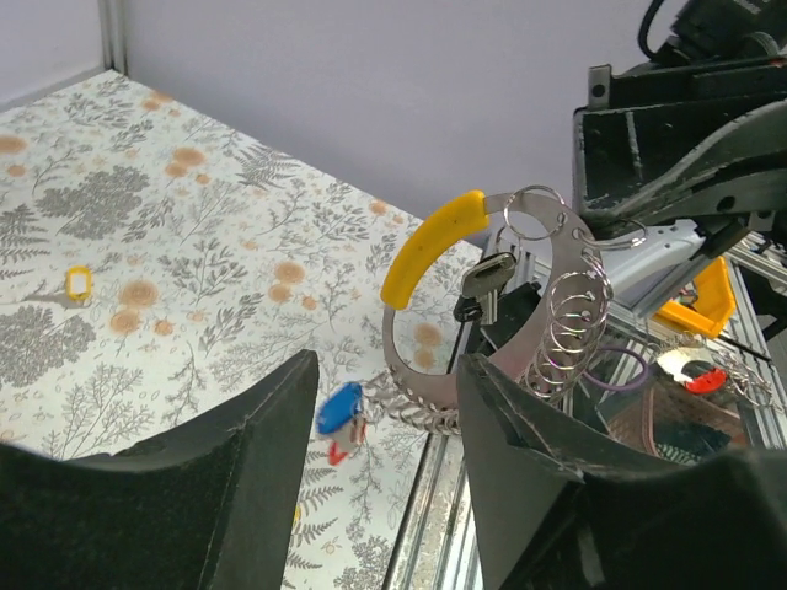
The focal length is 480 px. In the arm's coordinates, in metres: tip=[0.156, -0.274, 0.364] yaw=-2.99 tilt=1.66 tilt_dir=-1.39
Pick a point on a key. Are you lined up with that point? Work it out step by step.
Key: at (485, 279)
Going straight down, the gripper lands: below the picture
Offset right in the picture ≈ 0.047 m
Offset up in the picture ≈ 0.062 m
Picture right, in the arm's axes = (cos(yaw), sin(yaw)) = (cos(-2.99), sin(-2.99)) = (-0.989, -0.151)
Picture up, in the arm's axes = (-sin(yaw), cos(yaw)) = (0.151, -0.989)
Move = offset right * picture right + offset up * picture up = 0.047 * (-0.989, -0.151) + 0.062 * (0.151, -0.989) = (-0.037, -0.068) m
Goal = tip + move = (0.156, -0.274) + (-0.037, -0.068) = (0.119, -0.342) m
Length of the move = sqrt((-0.037)^2 + (-0.068)^2) = 0.077 m
Lined up (within 0.02 m)? 0.077 >= 0.02, so no
